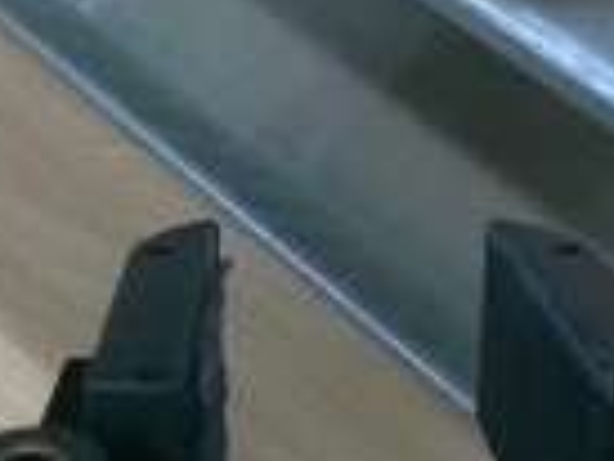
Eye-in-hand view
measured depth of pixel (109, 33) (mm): 397
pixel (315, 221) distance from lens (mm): 361
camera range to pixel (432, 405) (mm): 333
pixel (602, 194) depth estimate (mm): 364
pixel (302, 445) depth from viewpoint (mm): 327
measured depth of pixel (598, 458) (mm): 77
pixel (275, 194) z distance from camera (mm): 365
